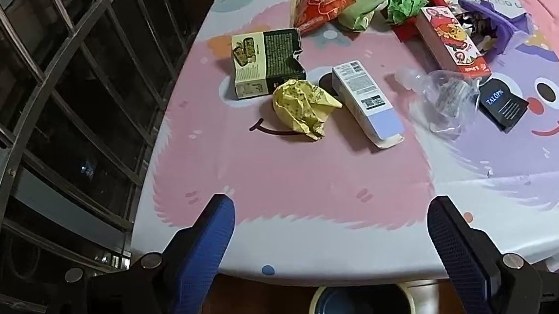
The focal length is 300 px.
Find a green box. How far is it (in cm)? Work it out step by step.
Position in the image: (267, 62)
Edges: (232, 68), (298, 59)
Size in pixels = √((298 − 232)² + (68 − 59)²) = 67 px
True size ≈ 8.9 cm
Distance from the camera = focal length × true size ÷ size in pixels = 300 × 8.9 ÷ 67 = 39.9 cm
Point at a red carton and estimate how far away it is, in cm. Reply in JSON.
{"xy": [452, 40], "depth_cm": 38.7}
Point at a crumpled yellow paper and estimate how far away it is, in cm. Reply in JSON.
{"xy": [301, 108], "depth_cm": 32.2}
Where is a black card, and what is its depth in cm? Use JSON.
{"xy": [502, 103], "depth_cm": 37.1}
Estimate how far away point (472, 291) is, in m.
0.067
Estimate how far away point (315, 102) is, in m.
0.337
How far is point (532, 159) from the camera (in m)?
0.324
